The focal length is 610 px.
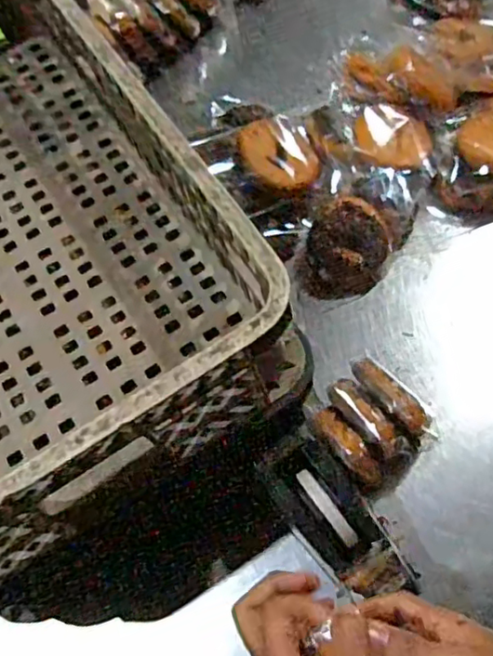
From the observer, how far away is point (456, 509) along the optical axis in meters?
0.611

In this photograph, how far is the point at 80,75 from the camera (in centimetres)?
80.3

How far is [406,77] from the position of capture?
2.495 feet

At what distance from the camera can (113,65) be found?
1.975 ft

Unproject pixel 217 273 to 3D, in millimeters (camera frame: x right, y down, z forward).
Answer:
(-22, -49, 638)

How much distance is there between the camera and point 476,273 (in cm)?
73.6

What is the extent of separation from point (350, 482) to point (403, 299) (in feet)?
0.879

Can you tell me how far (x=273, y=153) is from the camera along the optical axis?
0.769m

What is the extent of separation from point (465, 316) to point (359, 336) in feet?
0.437

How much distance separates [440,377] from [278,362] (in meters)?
0.238

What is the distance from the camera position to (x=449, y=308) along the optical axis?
72.6 centimetres

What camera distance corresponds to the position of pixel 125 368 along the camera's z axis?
0.616 meters

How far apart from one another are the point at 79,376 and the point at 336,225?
350 millimetres

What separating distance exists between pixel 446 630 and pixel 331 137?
60.2 cm

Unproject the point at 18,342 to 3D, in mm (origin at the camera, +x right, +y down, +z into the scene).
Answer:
(-217, 22, 652)

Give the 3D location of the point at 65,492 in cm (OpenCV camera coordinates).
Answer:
(-13.6, 13.4, 49.3)

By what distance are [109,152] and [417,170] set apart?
1.183 ft

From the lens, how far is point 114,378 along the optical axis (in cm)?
61.0
